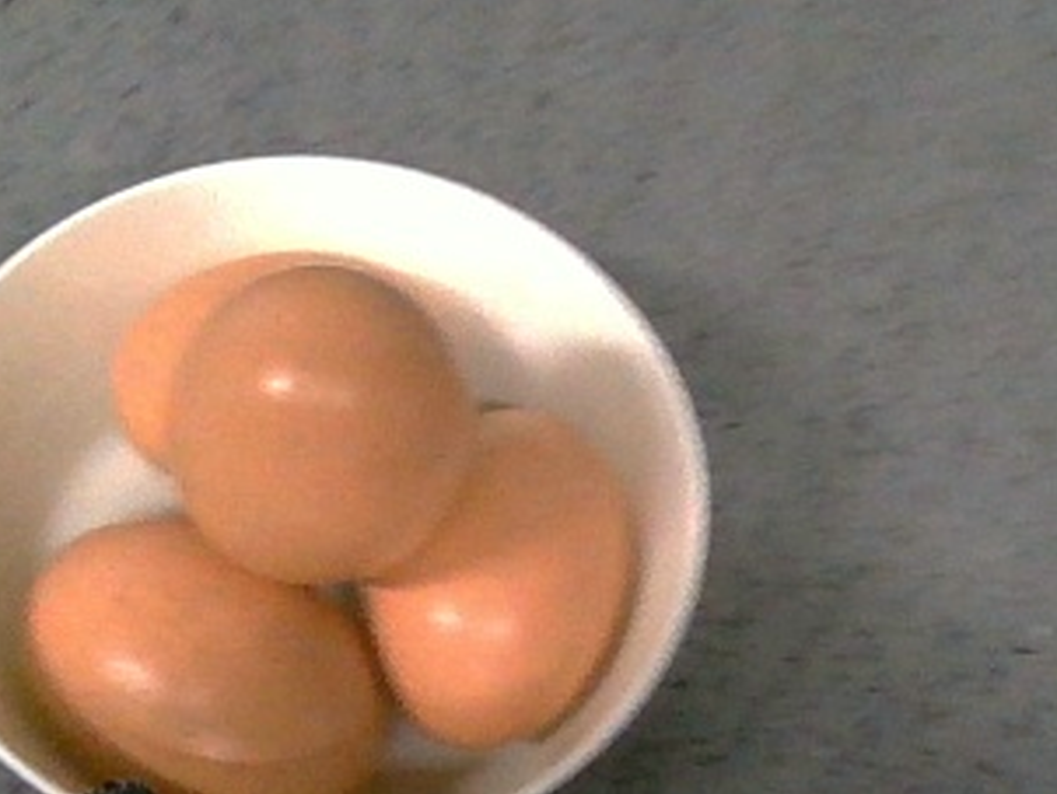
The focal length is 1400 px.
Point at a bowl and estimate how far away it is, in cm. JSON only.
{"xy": [8, 456], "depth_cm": 21.9}
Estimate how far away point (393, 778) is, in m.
0.211
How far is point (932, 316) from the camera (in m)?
0.307
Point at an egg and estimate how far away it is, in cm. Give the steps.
Position in the image: (498, 624)
Edges: (420, 722), (600, 460)
Size in pixels = sqrt((600 - 420)**2 + (722 - 460)**2) = 318 px
Real size ~ 5.2 cm
Depth = focal length * real size / size in pixels = 1400 * 5.2 / 318 = 22.9 cm
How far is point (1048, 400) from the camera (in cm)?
30.1
